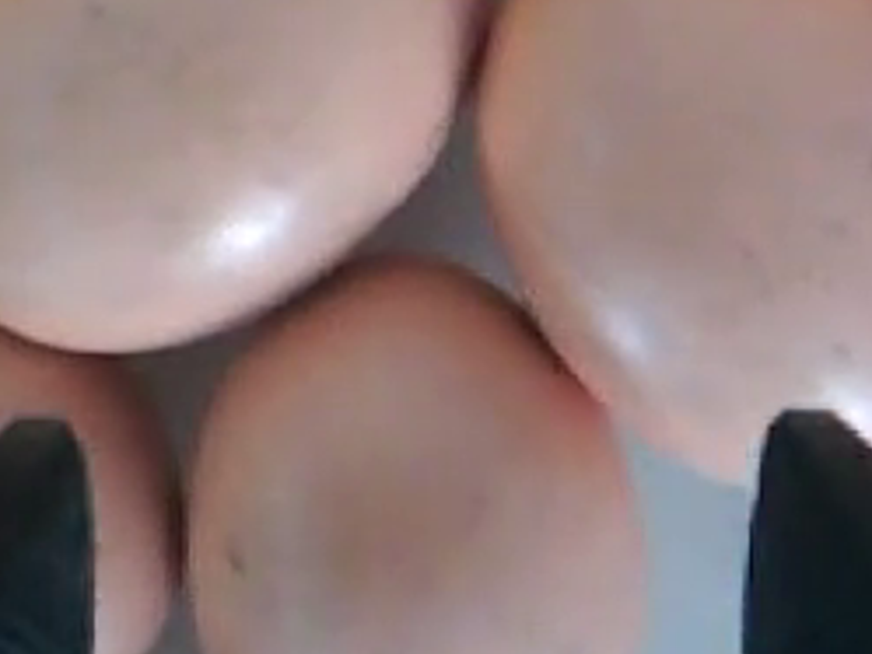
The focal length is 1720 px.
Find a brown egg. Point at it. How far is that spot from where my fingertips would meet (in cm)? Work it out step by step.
Where the fingertips would meet: at (425, 538), depth ≈ 12.0 cm
Brown egg: at (418, 571), depth ≈ 14.8 cm
Ahead = object depth − fingertip depth = 14.8 − 12.0 = 2.8 cm
Right of the fingertips ≈ -0.1 cm
Down from the fingertips ≈ 1.0 cm
Straight-line distance = √(ahead² + right² + down²) = √(2.8² + (-0.1)² + 1.0²) = 3.0 cm
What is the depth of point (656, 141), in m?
0.14
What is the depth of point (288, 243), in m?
0.14
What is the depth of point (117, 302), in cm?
14.6
